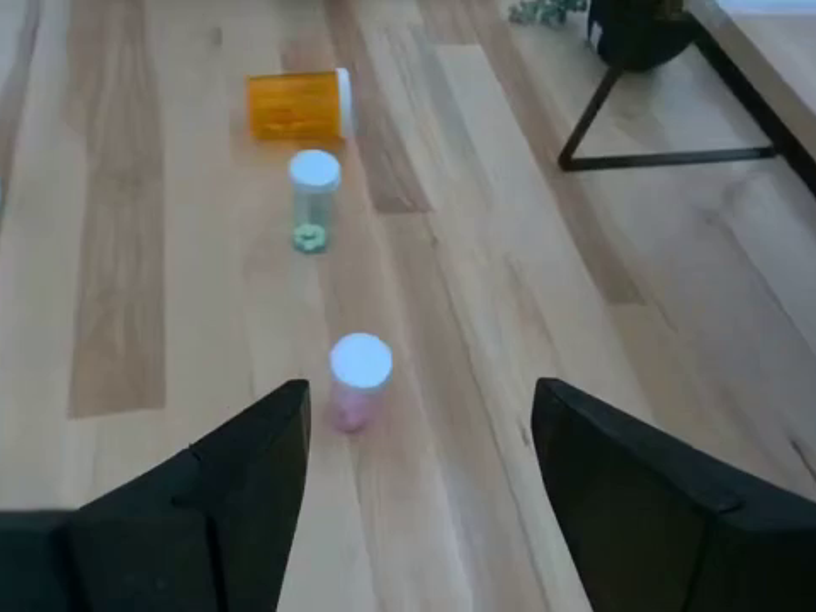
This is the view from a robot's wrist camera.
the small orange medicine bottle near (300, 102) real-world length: 0.067 metres
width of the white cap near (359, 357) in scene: 0.026 metres
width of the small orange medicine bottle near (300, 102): 0.042 metres
